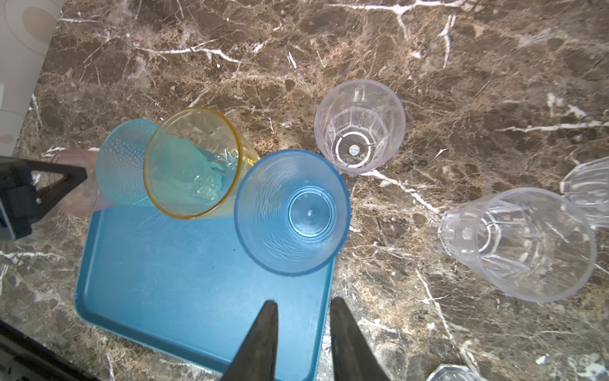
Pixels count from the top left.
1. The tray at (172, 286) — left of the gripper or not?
yes
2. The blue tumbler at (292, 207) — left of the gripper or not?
yes
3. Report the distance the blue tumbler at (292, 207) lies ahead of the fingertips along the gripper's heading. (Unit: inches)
The approach-axis offset between the TCP and the blue tumbler at (292, 207) is 7.4 in.
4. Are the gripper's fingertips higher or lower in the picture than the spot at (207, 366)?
In the picture, the gripper's fingertips appear higher than the spot at (207, 366).
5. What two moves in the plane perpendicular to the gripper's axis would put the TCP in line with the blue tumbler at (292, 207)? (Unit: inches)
Aligning the claw with the blue tumbler at (292, 207) in the gripper frame takes 0.5 in to the left and 2.5 in down.
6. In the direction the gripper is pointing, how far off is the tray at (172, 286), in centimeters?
Ignoring sideways offset, the tray at (172, 286) is ahead of the fingertips along the gripper's pointing direction by 15.6 cm.
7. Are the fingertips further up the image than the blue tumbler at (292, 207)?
No.
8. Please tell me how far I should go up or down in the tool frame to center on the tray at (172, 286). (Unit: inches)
For the arm to point straight at the tray at (172, 286), its up/down shift in the end effector's frame is 6.7 in down.
